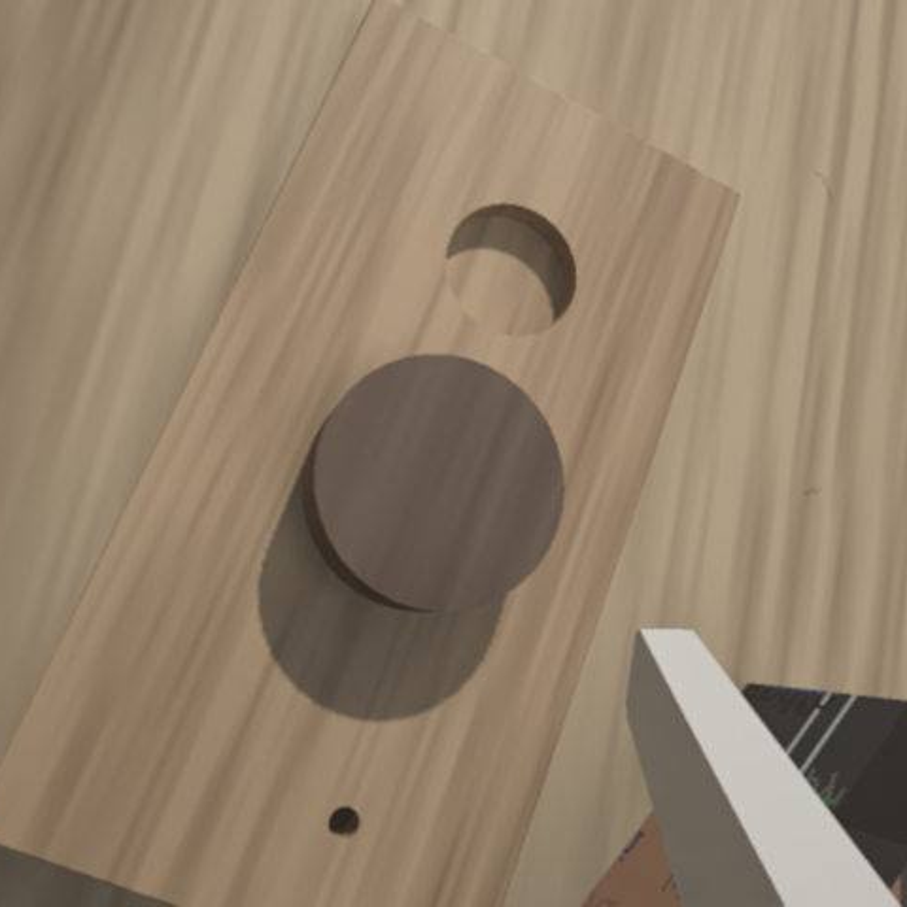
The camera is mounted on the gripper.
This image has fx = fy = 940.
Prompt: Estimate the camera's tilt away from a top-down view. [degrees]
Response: 19°

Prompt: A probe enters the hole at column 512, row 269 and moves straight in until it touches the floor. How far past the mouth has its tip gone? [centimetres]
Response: 0.6 cm

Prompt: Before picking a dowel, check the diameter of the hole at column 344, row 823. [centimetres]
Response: 0.5 cm

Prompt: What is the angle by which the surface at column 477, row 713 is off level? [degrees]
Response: 0°

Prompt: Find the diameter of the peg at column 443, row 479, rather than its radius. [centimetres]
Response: 3.9 cm

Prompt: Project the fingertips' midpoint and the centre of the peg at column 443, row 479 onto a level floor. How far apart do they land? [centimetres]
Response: 3.5 cm

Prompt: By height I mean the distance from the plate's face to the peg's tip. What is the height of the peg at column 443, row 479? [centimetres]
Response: 1.4 cm

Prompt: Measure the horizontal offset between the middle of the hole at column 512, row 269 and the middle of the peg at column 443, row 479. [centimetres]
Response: 4.3 cm

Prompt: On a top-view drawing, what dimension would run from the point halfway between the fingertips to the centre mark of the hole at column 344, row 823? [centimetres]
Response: 2.9 cm

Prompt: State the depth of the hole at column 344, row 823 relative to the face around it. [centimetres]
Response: 0.7 cm

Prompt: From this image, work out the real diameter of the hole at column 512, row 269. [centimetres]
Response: 2.4 cm

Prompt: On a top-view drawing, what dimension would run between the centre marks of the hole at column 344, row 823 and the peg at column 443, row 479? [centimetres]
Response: 5.2 cm

